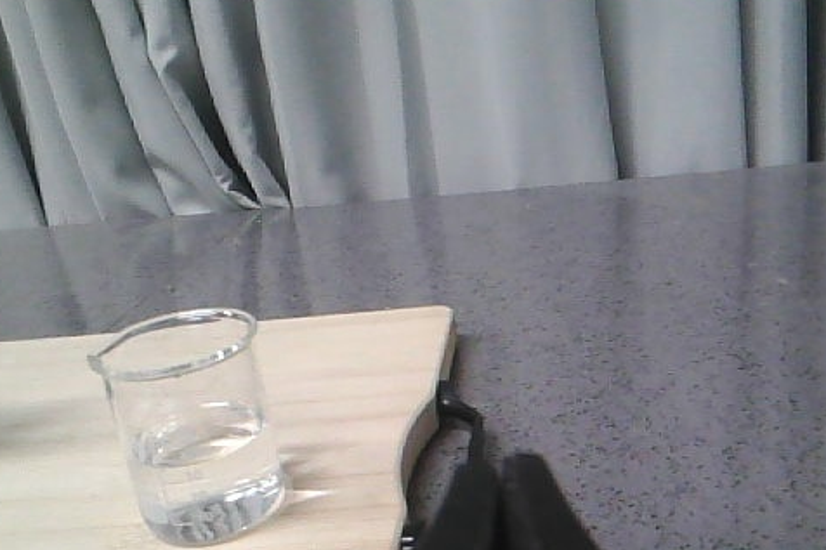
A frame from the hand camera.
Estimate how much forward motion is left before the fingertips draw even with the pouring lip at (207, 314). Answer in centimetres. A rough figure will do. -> Around 17 centimeters.
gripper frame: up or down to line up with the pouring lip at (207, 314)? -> Down.
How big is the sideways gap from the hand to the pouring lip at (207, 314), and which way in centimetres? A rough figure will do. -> Left 10 centimeters.
